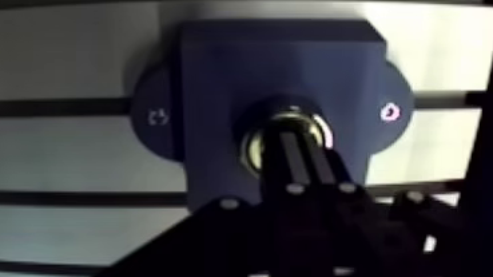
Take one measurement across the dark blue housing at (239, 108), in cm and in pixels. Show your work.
Actual size ≈ 11.6 cm
Endpoints: (131, 123), (408, 86)
Size in the image = √((408 - 131)² + (123 - 86)²) = 279 px
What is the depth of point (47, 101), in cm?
22.1
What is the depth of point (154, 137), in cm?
21.1
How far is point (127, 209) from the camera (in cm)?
24.2
